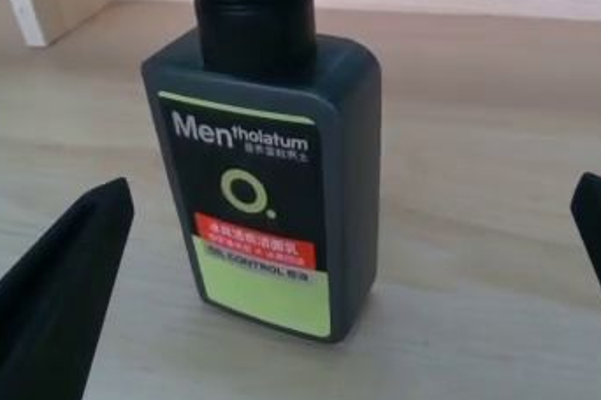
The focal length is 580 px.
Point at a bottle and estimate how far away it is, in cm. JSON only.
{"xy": [264, 88], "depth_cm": 14.7}
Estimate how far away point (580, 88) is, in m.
0.337
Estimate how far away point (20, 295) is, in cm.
8.6
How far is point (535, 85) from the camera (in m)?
0.344
